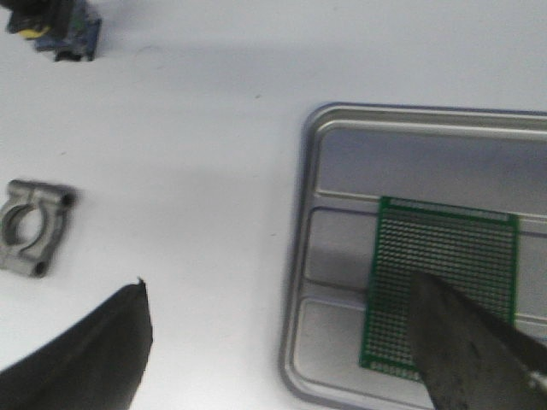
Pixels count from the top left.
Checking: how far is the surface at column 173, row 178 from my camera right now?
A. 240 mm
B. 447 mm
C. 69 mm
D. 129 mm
A

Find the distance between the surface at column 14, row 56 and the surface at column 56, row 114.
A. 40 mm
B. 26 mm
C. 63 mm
C

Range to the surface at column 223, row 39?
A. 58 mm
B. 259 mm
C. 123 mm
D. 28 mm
B

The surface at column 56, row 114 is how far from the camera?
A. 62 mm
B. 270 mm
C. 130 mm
B

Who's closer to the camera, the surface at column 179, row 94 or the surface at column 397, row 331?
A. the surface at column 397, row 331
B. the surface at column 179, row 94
A

